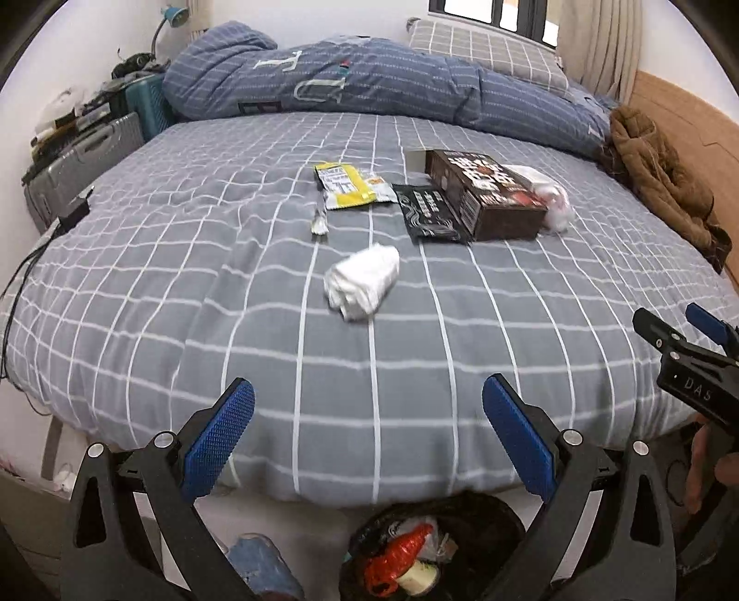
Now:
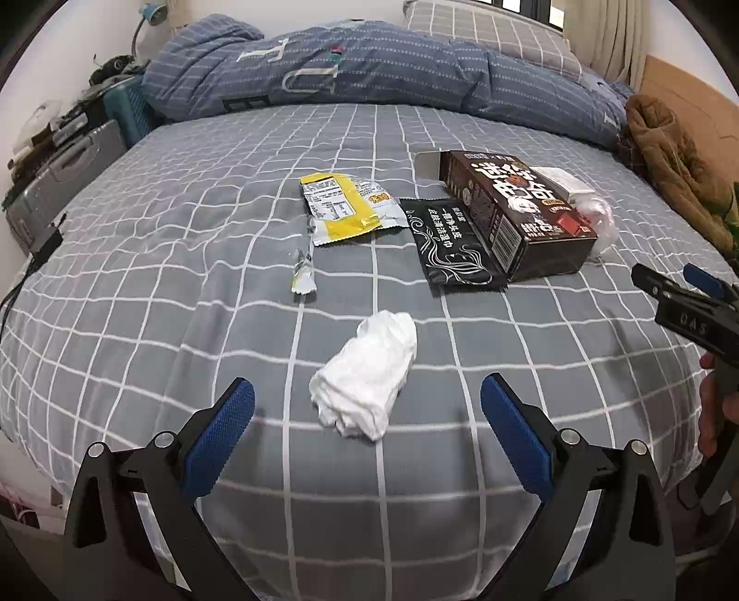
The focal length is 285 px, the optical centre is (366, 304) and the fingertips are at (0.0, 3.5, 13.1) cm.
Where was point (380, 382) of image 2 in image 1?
[373, 272]
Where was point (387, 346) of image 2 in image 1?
[378, 258]
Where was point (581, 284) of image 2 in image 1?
[537, 248]
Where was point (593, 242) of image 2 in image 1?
[544, 213]
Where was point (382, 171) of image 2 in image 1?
[379, 166]
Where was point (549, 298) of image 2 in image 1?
[508, 255]
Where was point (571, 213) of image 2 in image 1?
[527, 193]
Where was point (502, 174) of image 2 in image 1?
[472, 166]
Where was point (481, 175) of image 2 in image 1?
[454, 165]
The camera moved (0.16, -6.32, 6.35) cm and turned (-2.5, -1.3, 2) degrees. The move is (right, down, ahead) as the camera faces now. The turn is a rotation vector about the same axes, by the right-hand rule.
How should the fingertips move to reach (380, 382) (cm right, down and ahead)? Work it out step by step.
Match in image 1: (373, 272)
Lens distortion: small
Without the rotation = (373, 272) rotated by (2.5, 1.3, -2) degrees = (378, 259)
Parallax in y = 259 - 382 = -123 px
Pixels from centre = 259 - 304 = -45 px
Depth = (focal length * move down - pixels from centre * move ahead) / parallax = (285 * (-6.32) - (-45) * 6.35) / (-123) = (-1801.2 - (-285.75)) / (-123) = -1515.45 / (-123) = 12.3 cm
Right of the camera = (x - centre x) * depth / focal length = (380 - 366) * 12.3 / 285 = 0.6 cm
Down from the camera = (y - centre y) * depth / focal length = (382 - 304) * 12.3 / 285 = 3.4 cm
Offset = (right, down, depth) - fingertips = (0.6, 3.4, 12.3) - (0.0, 3.5, 13.1) = (0.6, -0.1, -0.8) cm
Would closing now pinch that exact spot? yes
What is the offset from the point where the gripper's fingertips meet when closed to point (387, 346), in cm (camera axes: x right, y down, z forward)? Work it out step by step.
Match in image 1: (378, 258)
Lens distortion: small
Without the rotation = (378, 258) rotated by (2.5, 1.3, -2) degrees = (383, 245)
Parallax in y = 245 - 346 = -101 px
Pixels from centre = 245 - 304 = -59 px
Depth = (focal length * move down - pixels from centre * move ahead) / parallax = (285 * (-6.32) - (-59) * 6.35) / (-101) = (-1801.2 - (-374.65)) / (-101) = -1426.55 / (-101) = 14.1 cm
Right of the camera = (x - centre x) * depth / focal length = (387 - 366) * 14.1 / 285 = 1.0 cm
Down from the camera = (y - centre y) * depth / focal length = (346 - 304) * 14.1 / 285 = 2.1 cm
Offset = (right, down, depth) - fingertips = (1.0, 2.1, 14.1) - (0.0, 3.5, 13.1) = (1.0, -1.4, 1.0) cm
Would closing now pinch that exact spot? maybe
